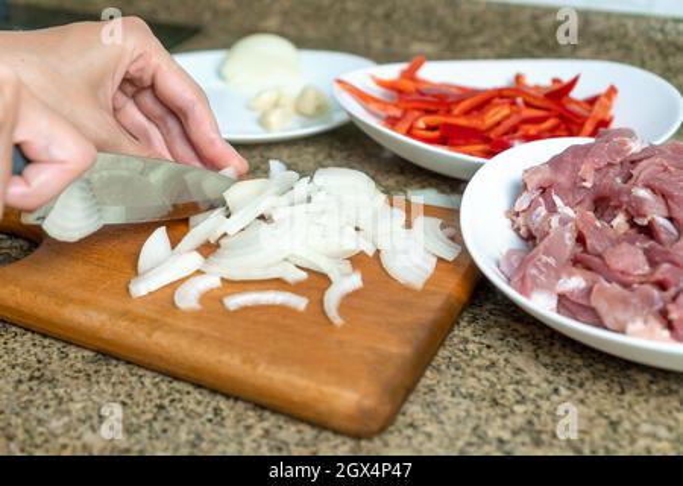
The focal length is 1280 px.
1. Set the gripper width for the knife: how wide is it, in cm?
4.9
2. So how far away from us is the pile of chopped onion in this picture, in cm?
93.2
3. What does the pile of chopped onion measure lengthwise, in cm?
23.3
